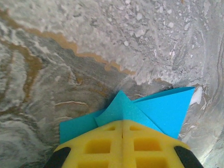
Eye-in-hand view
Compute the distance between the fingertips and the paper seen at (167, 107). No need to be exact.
0.04 metres.
